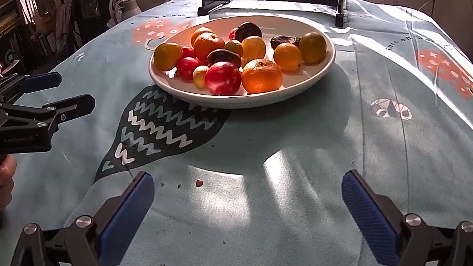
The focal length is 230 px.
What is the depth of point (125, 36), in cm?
46.1
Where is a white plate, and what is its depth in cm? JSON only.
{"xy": [273, 25], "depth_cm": 38.6}
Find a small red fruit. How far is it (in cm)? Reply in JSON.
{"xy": [222, 76], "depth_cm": 23.6}
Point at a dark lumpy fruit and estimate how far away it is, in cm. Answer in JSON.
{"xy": [247, 30], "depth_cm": 31.9}
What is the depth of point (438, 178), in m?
0.14
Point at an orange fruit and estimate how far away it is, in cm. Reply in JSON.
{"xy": [261, 74], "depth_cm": 23.2}
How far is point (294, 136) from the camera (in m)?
0.21
